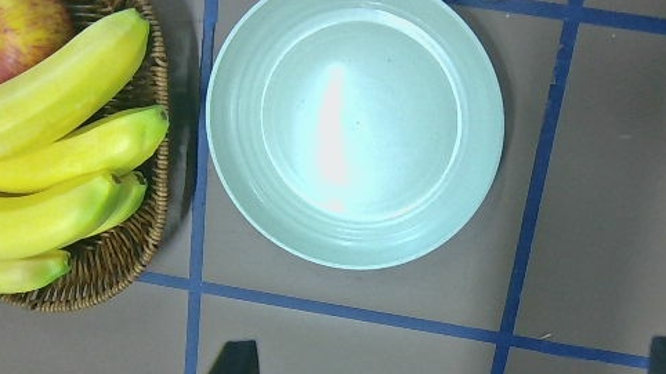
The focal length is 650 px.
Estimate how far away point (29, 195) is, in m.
0.415
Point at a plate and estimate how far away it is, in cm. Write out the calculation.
Position in the image: (354, 113)
Edges: (206, 119), (503, 119)
Apparent span = 503 − 206 = 297 px
Physical span ≈ 19.6 cm
Depth = focal length × physical span ÷ apparent span = 650 × 19.6 ÷ 297 = 42.9 cm
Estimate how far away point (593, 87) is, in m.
0.425
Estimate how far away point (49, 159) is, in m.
0.406
